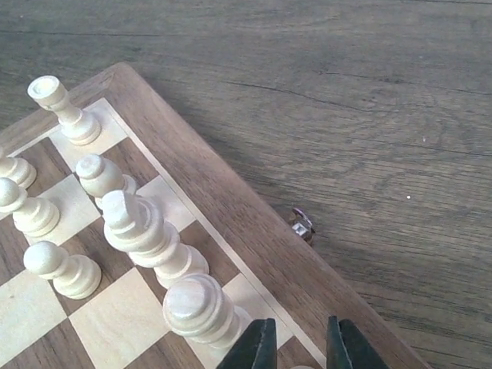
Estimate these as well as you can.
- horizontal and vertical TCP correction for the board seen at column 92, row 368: left by 2.8 in and down by 1.5 in
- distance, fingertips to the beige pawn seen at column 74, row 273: 3.6 in
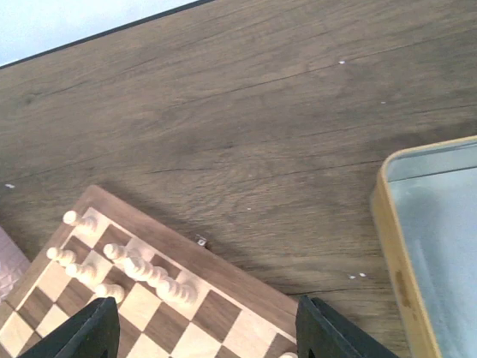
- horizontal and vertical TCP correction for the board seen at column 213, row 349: right by 0.2 in and down by 5.5 in
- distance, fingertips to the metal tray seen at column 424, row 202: 10.0 in
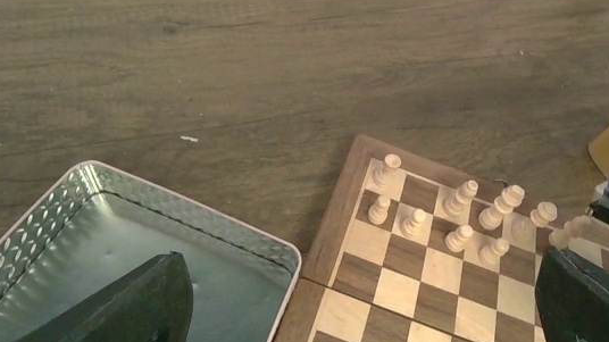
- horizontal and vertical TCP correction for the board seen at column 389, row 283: right by 0.7 in and down by 7.0 in
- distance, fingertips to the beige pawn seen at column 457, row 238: 10.5 in
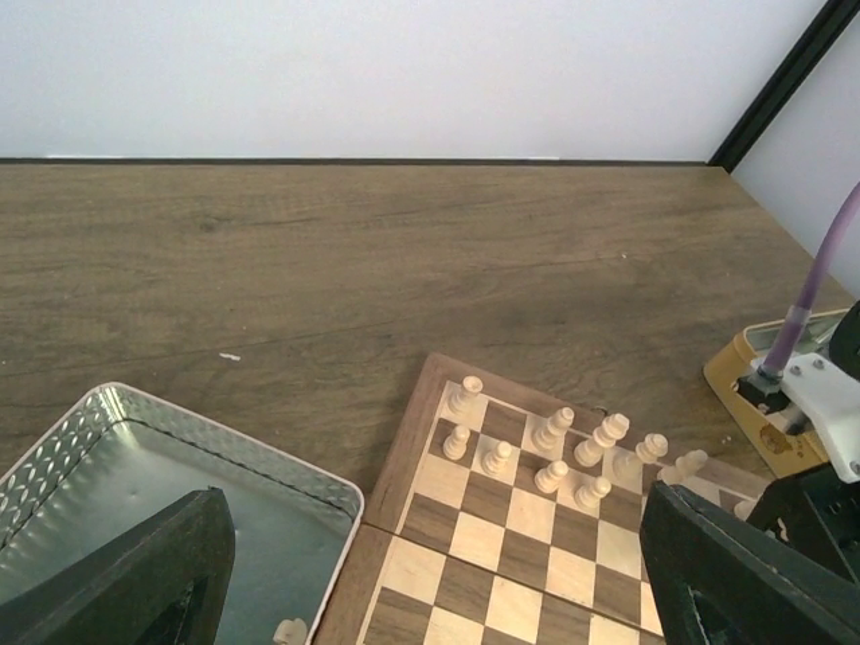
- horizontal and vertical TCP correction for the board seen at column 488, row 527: right by 1.3 in and down by 7.1 in
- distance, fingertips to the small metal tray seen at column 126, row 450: 12.0 in
